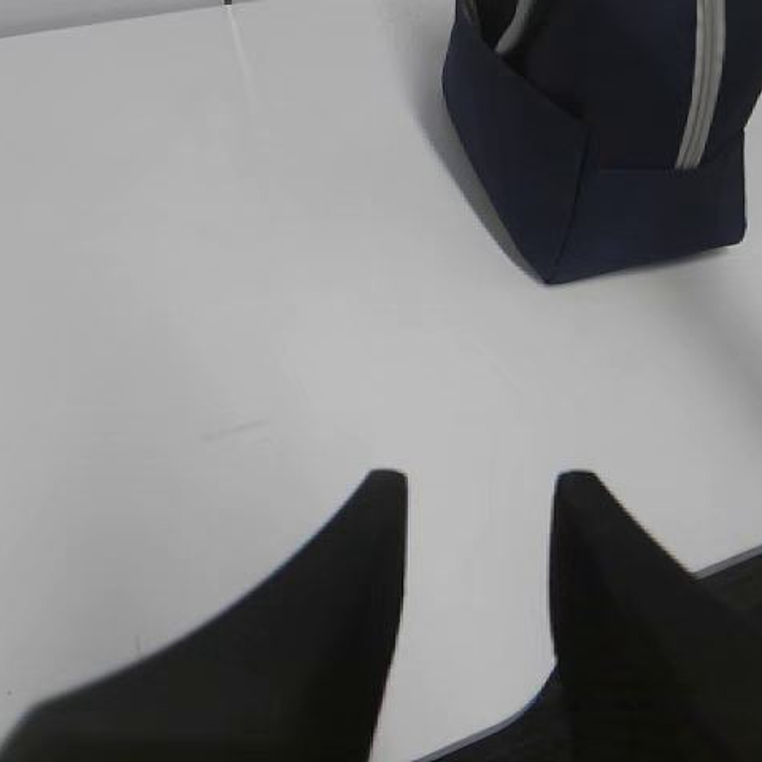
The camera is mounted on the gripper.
Which way should you move, and how far in each direction, so you point directly at the bag at [602, 111]? Answer in a sentence. Before approaching the bag at [602, 111], the arm must first move 63 mm to the right and 44 mm up.
In the direction the gripper is pointing, how far off is the bag at [602, 111]? Answer in a sentence. Moving straight along its axis, the tool tip reaches the level of the bag at [602, 111] after 329 mm.
